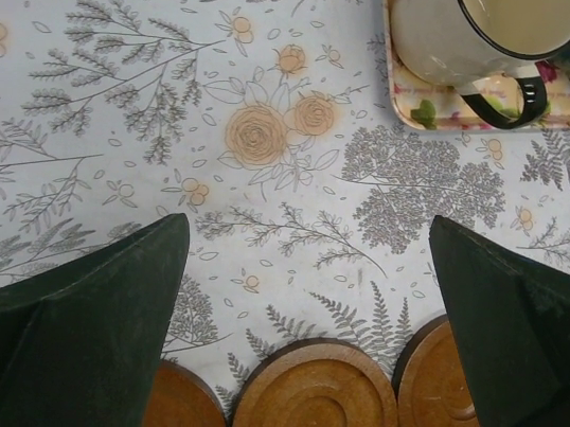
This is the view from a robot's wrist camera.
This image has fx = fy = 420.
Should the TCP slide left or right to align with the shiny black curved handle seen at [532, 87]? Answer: right
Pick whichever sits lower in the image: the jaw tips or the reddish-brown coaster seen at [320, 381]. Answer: the reddish-brown coaster seen at [320, 381]
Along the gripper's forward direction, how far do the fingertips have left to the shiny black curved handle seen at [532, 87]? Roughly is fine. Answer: 4 in
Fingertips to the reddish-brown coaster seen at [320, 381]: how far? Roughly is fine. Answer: 6 in
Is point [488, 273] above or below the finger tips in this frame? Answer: below
